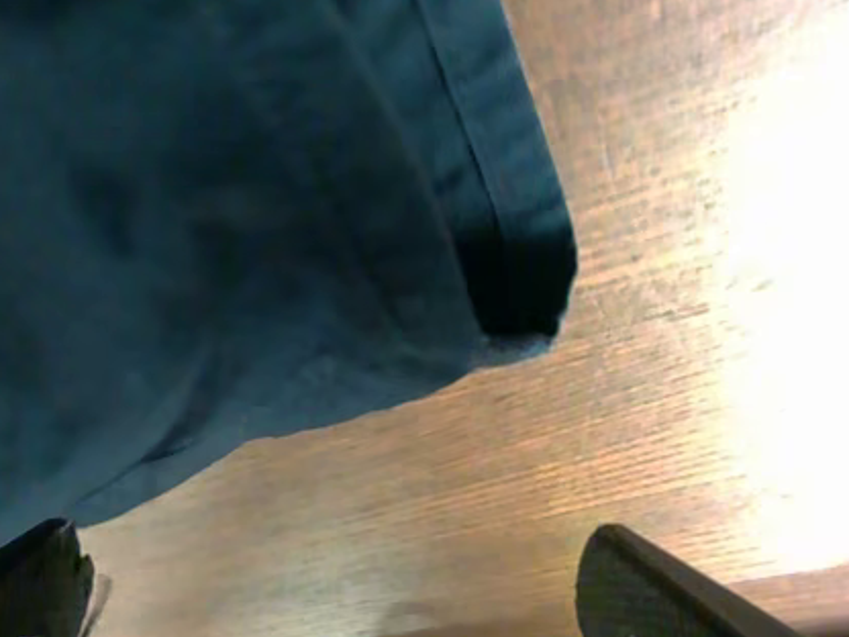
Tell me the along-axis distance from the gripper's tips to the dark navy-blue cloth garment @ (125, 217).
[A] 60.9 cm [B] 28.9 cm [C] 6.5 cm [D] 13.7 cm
[C]
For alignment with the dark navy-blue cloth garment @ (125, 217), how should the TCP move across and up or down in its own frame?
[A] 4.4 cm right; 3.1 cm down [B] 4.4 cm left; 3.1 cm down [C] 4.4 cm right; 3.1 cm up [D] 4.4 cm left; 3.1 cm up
[D]
